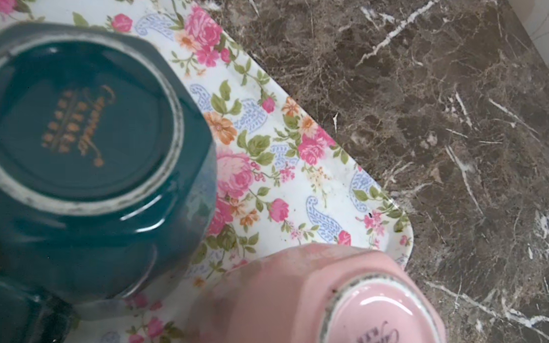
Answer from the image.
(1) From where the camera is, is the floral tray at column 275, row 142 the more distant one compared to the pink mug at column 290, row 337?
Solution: Yes
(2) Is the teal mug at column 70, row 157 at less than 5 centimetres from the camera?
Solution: No
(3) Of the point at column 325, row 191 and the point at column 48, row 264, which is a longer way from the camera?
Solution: point at column 325, row 191
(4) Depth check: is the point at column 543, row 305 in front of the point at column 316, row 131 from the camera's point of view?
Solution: No
